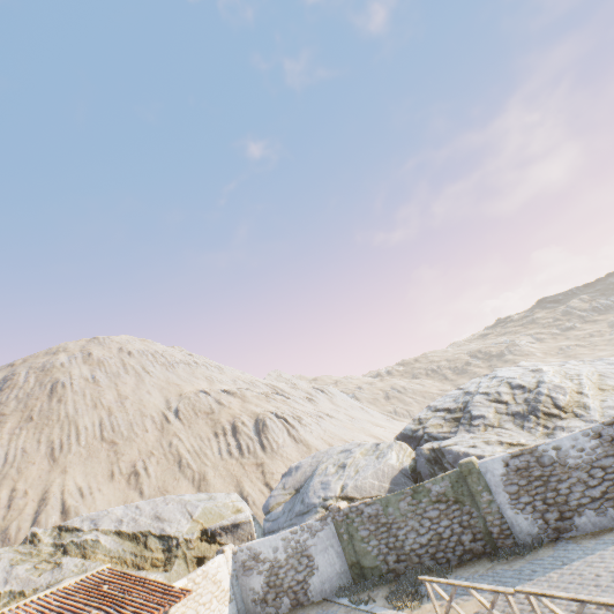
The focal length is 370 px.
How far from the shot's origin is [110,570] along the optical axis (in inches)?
506

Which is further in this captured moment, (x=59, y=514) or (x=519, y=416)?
(x=59, y=514)

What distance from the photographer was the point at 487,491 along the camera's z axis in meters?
14.3

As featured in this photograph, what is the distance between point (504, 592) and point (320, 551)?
409 inches

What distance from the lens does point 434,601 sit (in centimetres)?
1061

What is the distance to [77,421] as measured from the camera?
52.0 metres

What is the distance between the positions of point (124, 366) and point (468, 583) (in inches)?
2910

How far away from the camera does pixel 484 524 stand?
14286 mm

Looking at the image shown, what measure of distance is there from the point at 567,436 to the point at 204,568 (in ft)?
51.9

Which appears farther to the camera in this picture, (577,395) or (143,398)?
(143,398)

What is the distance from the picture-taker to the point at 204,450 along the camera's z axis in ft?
152

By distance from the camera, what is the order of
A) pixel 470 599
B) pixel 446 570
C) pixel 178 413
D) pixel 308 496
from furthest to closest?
pixel 178 413
pixel 308 496
pixel 446 570
pixel 470 599

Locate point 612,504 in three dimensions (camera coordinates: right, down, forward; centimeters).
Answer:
(1019, 666, 1267)

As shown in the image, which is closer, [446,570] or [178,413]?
[446,570]

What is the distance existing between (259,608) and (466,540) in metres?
9.84

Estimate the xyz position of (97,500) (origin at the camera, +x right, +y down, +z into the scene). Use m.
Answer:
(-21.72, 20.11, 38.07)

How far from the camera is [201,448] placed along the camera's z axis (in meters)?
46.8

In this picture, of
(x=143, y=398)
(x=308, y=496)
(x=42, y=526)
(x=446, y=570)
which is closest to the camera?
(x=446, y=570)

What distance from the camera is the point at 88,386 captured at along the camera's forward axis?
2432 inches

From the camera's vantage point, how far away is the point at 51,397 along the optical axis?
189 feet

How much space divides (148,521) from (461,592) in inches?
639

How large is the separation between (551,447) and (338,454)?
13717mm

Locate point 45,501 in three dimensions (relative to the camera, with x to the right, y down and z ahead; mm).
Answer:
(-26354, 19683, 36941)
